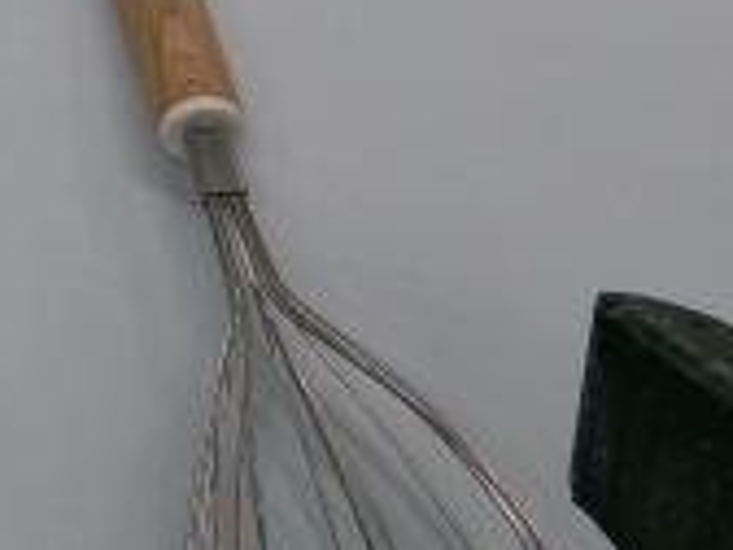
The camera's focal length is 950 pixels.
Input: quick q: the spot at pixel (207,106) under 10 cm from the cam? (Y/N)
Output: N
